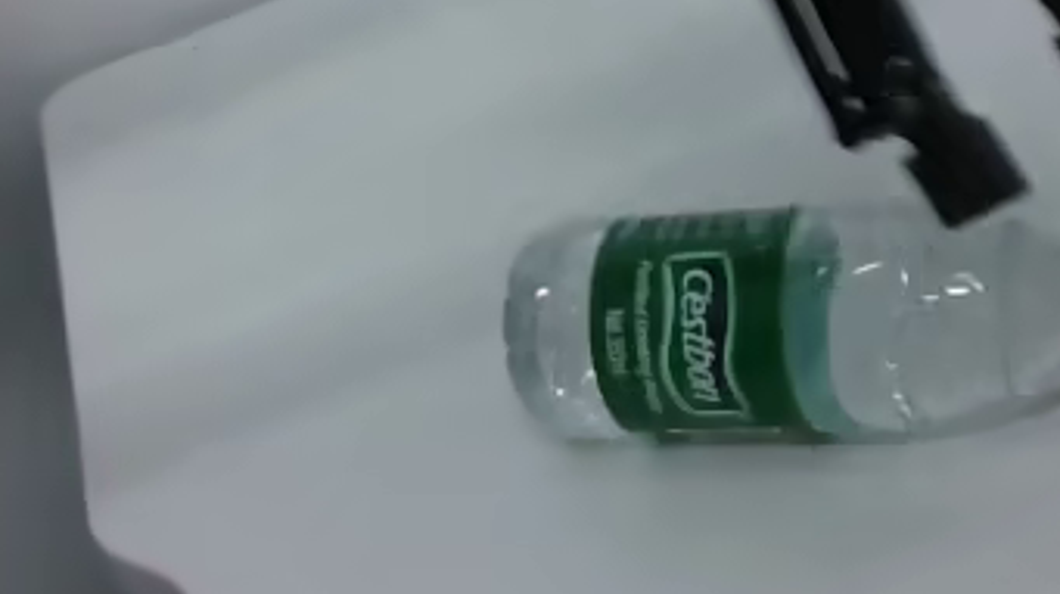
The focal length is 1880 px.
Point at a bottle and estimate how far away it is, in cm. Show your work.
Position in the image: (809, 321)
Edges: (854, 209), (854, 440)
Span in the image = 440 − 209 = 231 px
Real span ≈ 5.8 cm
Distance = focal length × real span ÷ span in the image = 1880 × 5.8 ÷ 231 = 47.2 cm
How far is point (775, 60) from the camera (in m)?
0.698
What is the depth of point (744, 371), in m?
0.469
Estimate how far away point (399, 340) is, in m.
0.598
